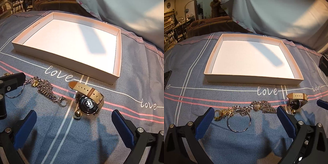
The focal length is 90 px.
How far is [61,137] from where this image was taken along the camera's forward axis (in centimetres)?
13.4

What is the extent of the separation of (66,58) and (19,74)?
107mm

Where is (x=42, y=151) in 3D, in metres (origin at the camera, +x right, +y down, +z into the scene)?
(-0.062, 0.116, 0.112)

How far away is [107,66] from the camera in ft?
0.774

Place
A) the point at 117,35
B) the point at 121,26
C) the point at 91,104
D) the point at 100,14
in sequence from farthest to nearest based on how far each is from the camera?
1. the point at 100,14
2. the point at 121,26
3. the point at 117,35
4. the point at 91,104

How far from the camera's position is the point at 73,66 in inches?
7.87

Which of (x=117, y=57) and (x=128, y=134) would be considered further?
(x=117, y=57)

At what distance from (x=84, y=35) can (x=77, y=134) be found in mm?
288

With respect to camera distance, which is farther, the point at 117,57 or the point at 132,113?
the point at 117,57

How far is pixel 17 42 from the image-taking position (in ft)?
0.671

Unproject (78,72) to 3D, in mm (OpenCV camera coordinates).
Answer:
(-7, -23, 212)

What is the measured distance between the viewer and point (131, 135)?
0.065 metres

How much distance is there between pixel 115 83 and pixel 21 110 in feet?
0.699

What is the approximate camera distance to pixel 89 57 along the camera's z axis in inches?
9.38

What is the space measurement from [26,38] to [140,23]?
1.592ft

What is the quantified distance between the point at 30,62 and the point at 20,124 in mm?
178

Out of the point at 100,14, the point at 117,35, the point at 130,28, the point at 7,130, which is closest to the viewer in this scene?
the point at 7,130

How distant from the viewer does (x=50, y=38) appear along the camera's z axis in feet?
0.847

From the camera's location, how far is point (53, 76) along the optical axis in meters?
0.196

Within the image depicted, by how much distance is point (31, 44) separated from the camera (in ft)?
0.774

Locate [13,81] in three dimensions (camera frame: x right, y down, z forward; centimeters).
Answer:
(-7.4, -0.1, 8.1)

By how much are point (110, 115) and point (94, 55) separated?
0.158 metres

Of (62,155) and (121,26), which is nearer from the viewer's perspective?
(62,155)
